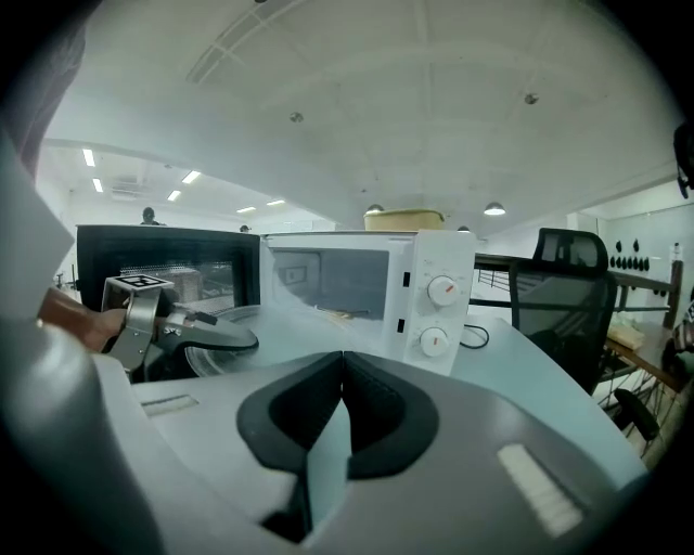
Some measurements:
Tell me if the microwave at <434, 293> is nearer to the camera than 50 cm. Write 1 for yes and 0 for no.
1
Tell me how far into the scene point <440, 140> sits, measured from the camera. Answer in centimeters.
235.1 cm
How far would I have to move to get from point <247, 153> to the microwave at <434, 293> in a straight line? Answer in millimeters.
3355 mm
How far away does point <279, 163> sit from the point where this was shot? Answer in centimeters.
270.2 cm
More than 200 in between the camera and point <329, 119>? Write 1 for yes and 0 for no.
0
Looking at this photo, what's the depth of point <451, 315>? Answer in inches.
8.5 in
